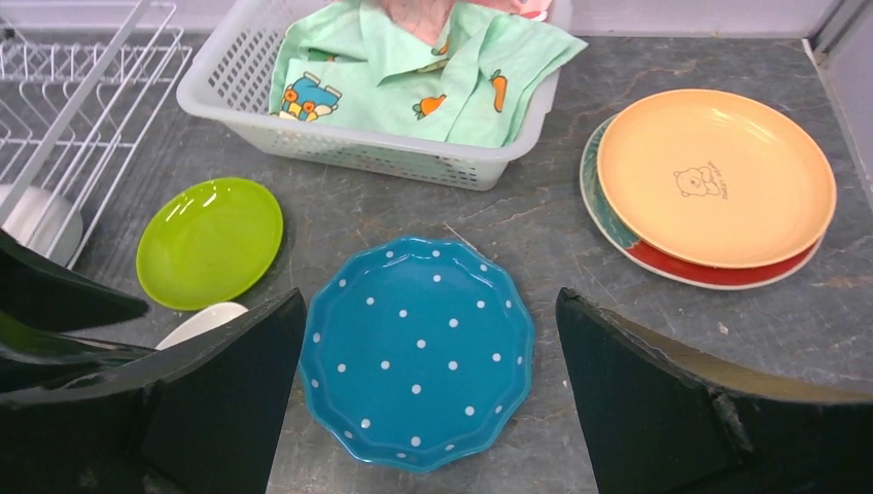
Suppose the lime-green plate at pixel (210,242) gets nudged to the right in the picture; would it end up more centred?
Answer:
yes
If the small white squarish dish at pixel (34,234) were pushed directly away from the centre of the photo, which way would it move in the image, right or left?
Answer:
left
